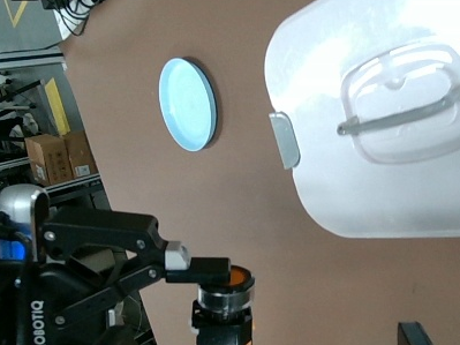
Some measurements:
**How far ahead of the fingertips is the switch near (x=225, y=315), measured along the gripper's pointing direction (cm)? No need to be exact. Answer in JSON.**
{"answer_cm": 13}

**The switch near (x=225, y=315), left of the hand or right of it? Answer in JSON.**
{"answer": "left"}

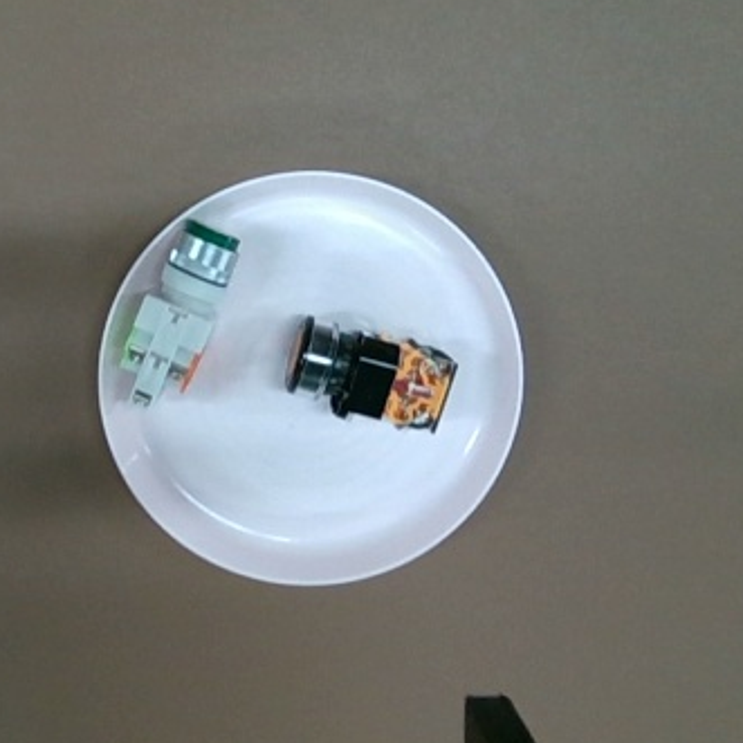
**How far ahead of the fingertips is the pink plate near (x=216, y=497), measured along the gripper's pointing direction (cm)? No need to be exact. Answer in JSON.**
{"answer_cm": 24}

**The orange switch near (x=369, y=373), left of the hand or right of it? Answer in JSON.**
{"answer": "right"}

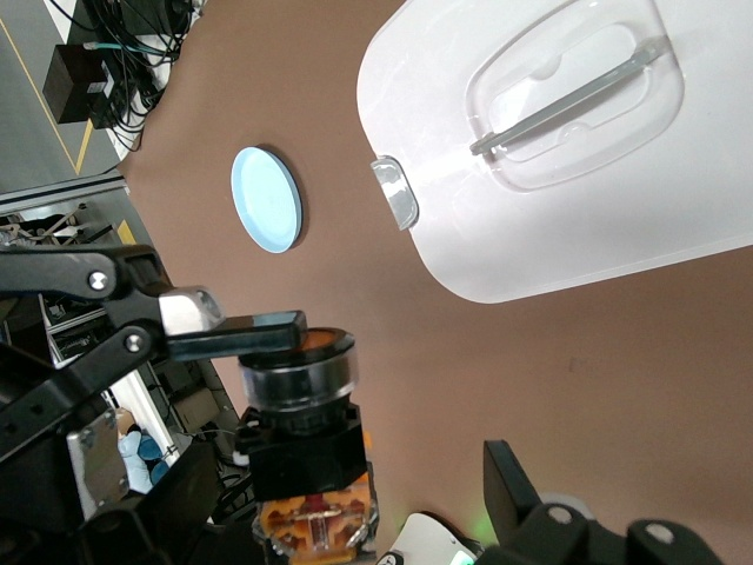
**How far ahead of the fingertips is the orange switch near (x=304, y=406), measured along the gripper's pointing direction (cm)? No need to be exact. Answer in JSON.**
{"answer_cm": 6}

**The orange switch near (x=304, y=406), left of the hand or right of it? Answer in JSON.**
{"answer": "left"}

